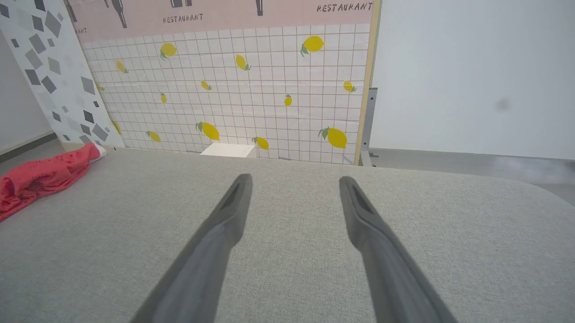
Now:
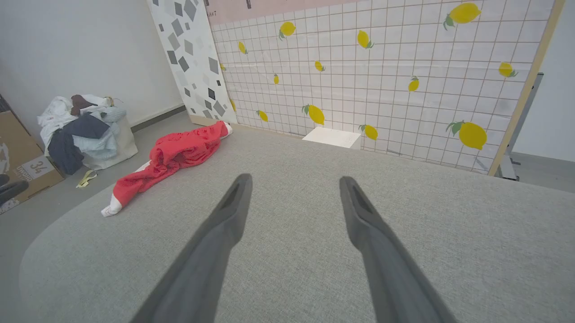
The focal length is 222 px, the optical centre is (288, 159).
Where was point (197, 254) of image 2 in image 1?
on the gripper
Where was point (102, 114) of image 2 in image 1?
out of view
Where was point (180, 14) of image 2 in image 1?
[41, 29]
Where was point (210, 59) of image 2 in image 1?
[83, 79]
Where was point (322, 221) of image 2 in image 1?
[191, 218]
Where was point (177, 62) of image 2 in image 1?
[39, 82]
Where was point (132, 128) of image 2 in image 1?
out of view
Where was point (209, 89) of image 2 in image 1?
[85, 112]
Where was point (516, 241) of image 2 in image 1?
[334, 202]
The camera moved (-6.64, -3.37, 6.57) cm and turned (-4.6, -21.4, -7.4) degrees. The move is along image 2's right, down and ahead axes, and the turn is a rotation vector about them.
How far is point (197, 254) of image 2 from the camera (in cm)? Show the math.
In image 1: it moves with the camera, so can't triangulate
Depth ~ 6.8 cm
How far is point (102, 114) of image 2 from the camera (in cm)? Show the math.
In image 1: out of view, so can't triangulate
Depth ~ 122.8 cm
